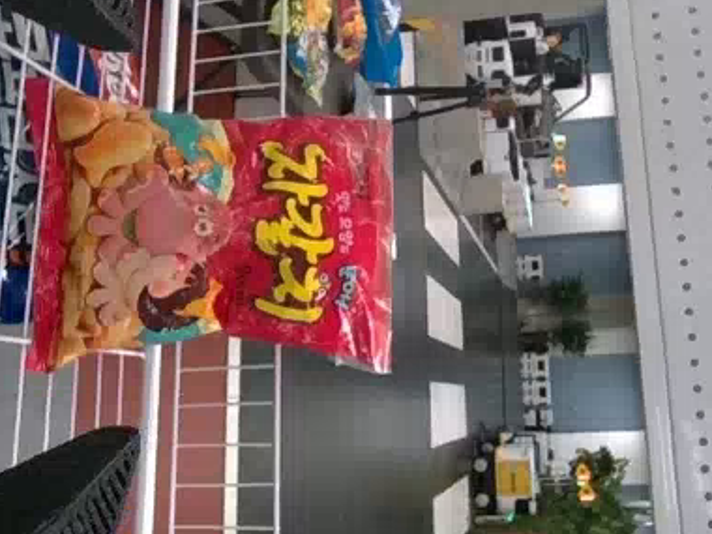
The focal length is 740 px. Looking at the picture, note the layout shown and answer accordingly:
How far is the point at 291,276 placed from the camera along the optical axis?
467 mm

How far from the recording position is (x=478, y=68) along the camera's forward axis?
7294 millimetres

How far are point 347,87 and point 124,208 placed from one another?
125.5 centimetres

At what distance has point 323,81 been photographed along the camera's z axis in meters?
1.47

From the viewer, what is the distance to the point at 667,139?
47.2cm

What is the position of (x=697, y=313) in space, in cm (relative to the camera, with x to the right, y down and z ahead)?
(21.5, 3.0, 44.7)

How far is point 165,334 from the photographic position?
18.00 inches

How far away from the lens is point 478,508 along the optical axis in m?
7.23

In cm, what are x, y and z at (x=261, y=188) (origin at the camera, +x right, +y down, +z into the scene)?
(-5.8, -5.0, 46.8)

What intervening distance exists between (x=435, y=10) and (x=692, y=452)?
2296 millimetres

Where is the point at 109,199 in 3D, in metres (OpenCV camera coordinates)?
(-0.142, -0.040, 0.443)

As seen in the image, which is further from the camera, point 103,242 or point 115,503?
point 103,242

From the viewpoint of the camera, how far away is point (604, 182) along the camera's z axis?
815.0 centimetres

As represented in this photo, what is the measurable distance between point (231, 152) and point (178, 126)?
36 millimetres

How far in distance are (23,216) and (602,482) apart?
298.19 inches

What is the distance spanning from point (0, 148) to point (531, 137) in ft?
25.13

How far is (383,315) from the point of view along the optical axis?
0.51 m

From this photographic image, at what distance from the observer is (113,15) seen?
0.526ft

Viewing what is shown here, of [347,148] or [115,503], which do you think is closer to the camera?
[115,503]

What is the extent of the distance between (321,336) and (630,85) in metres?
0.27

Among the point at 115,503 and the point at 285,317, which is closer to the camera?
the point at 115,503
